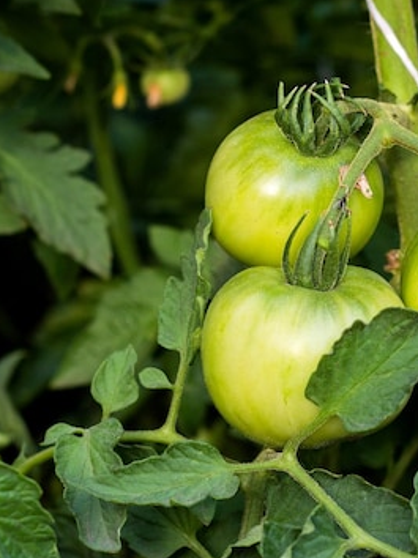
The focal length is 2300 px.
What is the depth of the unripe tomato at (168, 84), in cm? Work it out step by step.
Endpoints: (140, 87), (190, 87)
Actual size ≈ 2.3 cm
Size in the image = 190 − 140 = 50 px
Depth = focal length × actual size ÷ size in the image = 2300 × 2.3 ÷ 50 = 105.8 cm
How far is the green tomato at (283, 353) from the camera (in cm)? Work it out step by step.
Endpoints: (369, 270), (241, 434)
Actual size ≈ 6.3 cm
Size in the image = √((369 − 241)² + (434 − 270)²) = 208 px
Depth = focal length × actual size ÷ size in the image = 2300 × 6.3 ÷ 208 = 69.7 cm
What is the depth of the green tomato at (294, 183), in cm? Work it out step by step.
Endpoints: (204, 188), (384, 188)
Actual size ≈ 5.6 cm
Size in the image = 384 − 204 = 180 px
Depth = focal length × actual size ÷ size in the image = 2300 × 5.6 ÷ 180 = 71.6 cm
